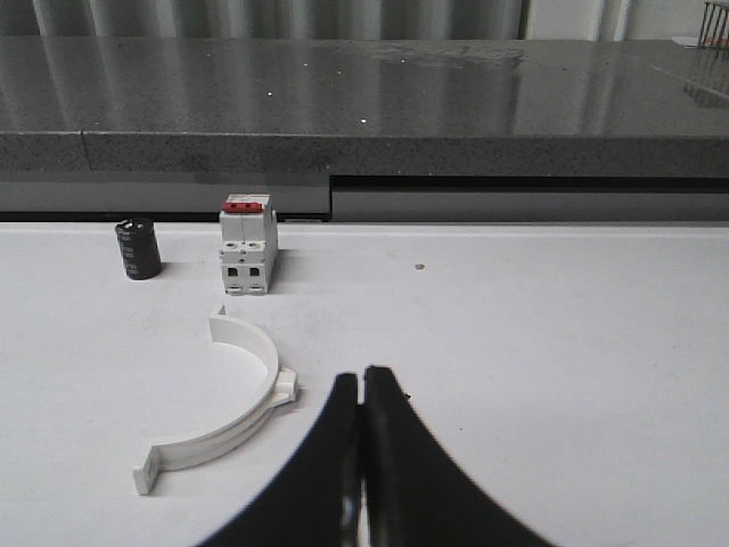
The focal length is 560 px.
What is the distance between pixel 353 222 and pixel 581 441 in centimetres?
32.5

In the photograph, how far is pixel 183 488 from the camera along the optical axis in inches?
11.99

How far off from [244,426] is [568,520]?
18.1cm

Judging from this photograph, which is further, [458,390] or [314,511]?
[458,390]

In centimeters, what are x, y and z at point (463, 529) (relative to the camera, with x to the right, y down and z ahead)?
(1.1, 3.0, 6.3)

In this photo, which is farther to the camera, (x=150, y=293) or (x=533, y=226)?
(x=533, y=226)

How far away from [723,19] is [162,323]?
1001 mm

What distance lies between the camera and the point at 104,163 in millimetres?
536

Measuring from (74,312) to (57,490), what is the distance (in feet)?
0.584

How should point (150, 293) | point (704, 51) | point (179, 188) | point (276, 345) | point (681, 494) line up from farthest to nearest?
point (704, 51) > point (179, 188) > point (150, 293) > point (276, 345) > point (681, 494)

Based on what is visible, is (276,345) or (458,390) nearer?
(458,390)

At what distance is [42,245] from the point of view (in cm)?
54.7

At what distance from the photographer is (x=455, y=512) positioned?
0.067m

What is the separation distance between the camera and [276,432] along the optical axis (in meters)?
0.340

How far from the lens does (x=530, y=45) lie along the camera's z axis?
96.9 centimetres

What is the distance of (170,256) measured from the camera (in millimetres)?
525

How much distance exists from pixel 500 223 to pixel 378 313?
208 mm

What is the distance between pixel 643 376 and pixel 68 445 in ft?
1.197

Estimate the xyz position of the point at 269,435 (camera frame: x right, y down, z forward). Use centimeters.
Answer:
(-5.5, 10.5, 33.7)

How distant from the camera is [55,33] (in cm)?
104.8

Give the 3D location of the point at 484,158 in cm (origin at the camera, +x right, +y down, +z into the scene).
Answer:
(11.7, -9.5, 52.9)

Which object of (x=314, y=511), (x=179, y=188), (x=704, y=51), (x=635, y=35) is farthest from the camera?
(x=635, y=35)

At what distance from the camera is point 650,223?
22.98 inches
